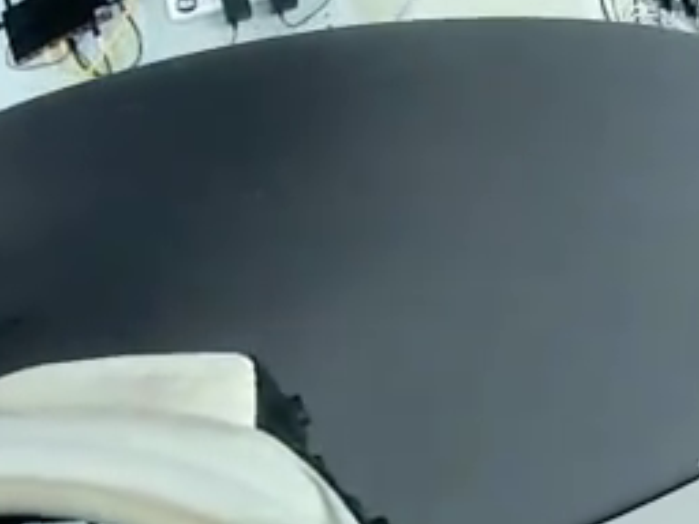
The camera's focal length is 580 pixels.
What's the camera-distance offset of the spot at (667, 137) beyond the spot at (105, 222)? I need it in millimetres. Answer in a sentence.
The spot at (667, 137) sits deeper in the scene than the spot at (105, 222), by 67 mm.
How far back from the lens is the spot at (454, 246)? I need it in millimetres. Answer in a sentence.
The depth of the spot at (454, 246) is 378 mm.
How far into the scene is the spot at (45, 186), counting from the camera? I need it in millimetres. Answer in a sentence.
Seen from the camera, the spot at (45, 186) lies at a depth of 334 mm.
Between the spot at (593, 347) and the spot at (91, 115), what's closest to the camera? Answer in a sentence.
Between the spot at (593, 347) and the spot at (91, 115), the one more in the foreground is the spot at (91, 115).
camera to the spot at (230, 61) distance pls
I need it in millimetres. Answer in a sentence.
The spot at (230, 61) lies at roughly 353 mm from the camera.
